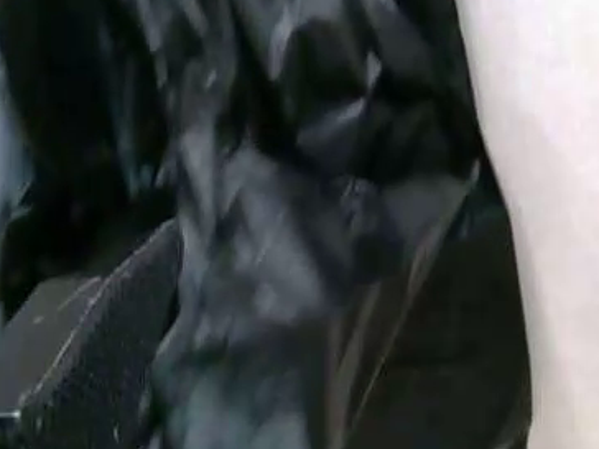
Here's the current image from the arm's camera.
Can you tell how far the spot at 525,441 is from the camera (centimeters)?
Roughly 39 cm.
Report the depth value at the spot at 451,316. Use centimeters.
Roughly 34 cm.
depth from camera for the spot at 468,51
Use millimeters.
Roughly 326 mm.
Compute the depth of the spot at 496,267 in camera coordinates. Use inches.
Roughly 13 in.
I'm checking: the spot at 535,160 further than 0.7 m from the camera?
No.
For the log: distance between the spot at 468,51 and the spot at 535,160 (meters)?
Roughly 0.07 m.
